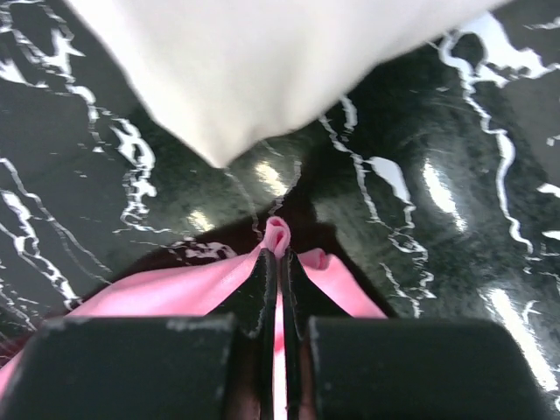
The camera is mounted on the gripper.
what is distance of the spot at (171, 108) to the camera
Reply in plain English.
Seen from the camera, the spot at (171, 108) lies at a depth of 11.3cm.

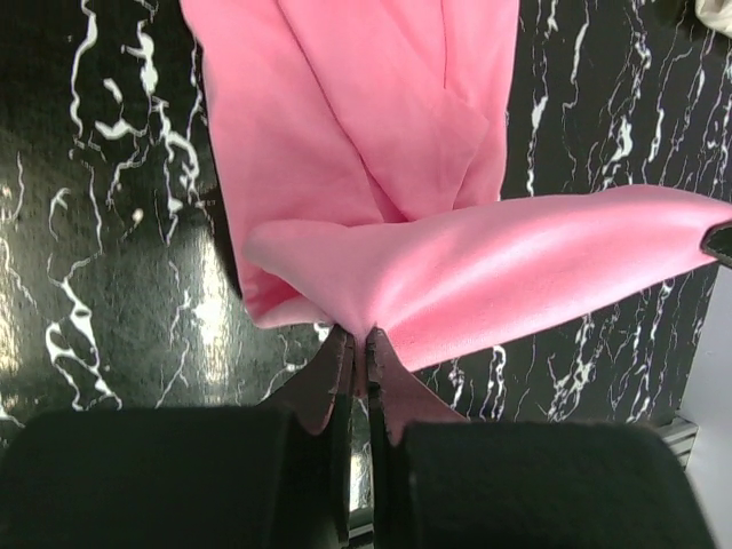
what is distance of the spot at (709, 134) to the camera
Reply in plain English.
Seen from the camera, the spot at (709, 134) lies at a depth of 50.5cm.

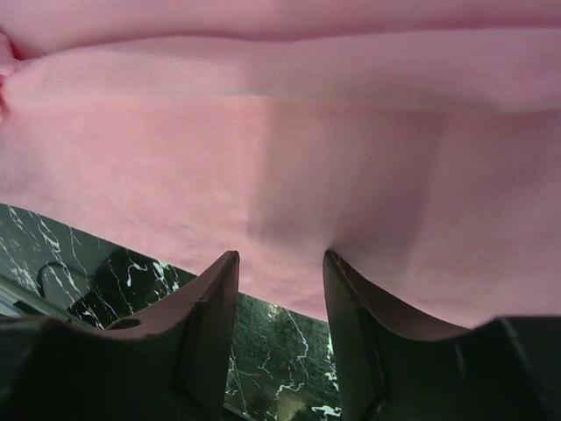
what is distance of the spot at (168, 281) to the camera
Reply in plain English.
Seen from the camera, the spot at (168, 281) lies at a depth of 24.4cm.

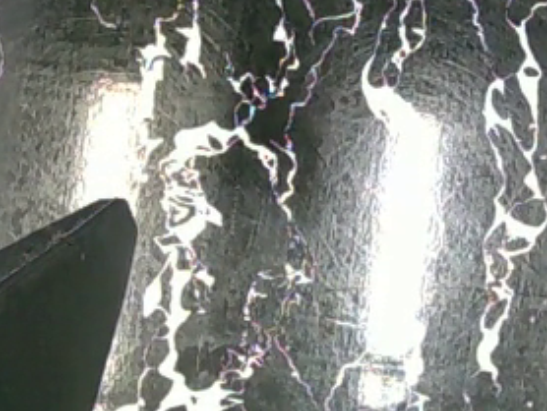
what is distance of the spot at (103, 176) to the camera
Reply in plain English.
Seen from the camera, the spot at (103, 176) lies at a depth of 32.3cm.

